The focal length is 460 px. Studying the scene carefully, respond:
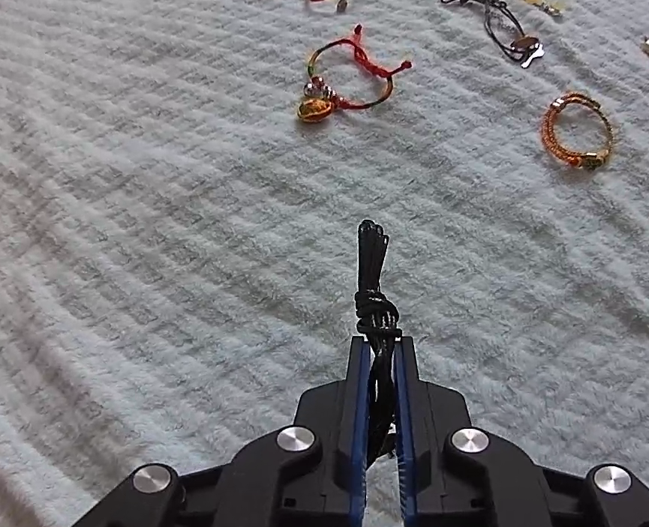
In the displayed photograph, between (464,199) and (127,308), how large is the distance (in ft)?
0.60

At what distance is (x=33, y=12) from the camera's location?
0.37 metres

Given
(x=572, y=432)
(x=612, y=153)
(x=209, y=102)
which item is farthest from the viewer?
(x=209, y=102)

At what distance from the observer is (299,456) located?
0.07 metres

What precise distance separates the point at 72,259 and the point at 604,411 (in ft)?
0.93

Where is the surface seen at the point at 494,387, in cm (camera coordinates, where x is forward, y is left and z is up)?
(18.9, -7.4, -5.6)

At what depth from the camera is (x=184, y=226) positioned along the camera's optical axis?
23.6 centimetres

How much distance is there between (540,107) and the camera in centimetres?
25.9

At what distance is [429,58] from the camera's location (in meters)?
0.28

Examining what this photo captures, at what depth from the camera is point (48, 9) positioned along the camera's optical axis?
0.37m

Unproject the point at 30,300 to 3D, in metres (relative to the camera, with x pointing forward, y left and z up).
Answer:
(0.221, 0.167, -0.023)

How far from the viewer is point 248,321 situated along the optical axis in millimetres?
213

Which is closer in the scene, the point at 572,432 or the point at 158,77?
the point at 572,432

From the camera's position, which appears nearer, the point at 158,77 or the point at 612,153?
the point at 612,153

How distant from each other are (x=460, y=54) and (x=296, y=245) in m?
0.18

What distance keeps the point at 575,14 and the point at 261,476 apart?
402 mm

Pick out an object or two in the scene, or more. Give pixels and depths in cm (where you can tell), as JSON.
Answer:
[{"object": "black cord necklace", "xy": [372, 273]}, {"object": "orange braided bracelet", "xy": [578, 131]}, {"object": "pale blue blanket", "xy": [82, 199], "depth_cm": 25.0}, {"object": "black cord pendant", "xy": [502, 26]}]

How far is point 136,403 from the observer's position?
193 mm
